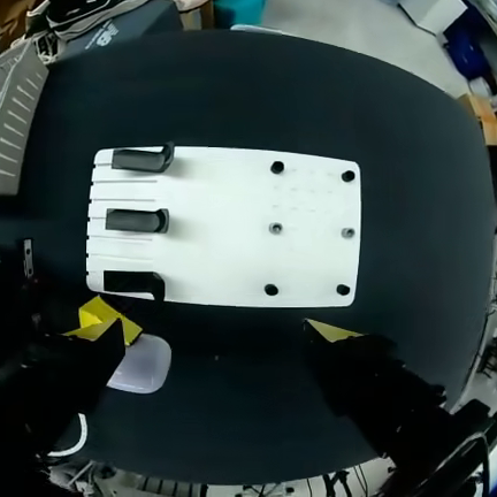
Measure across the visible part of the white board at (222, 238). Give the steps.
Actual size ~ 15.9 cm
Endpoints: (220, 305), (227, 149)
Size in pixels = sqrt((227 - 220)**2 + (305 - 149)**2) = 156 px
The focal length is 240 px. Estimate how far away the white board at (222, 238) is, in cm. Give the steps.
Distance from the camera = focal length * actual size / size in pixels = 240 * 15.9 / 156 = 24.5 cm
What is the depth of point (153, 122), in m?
0.249
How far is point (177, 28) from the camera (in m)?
0.464
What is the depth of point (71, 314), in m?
0.254
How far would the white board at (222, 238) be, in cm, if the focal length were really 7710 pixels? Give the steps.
Distance from the camera = focal length * actual size / size in pixels = 7710 * 15.9 / 156 = 785.8 cm
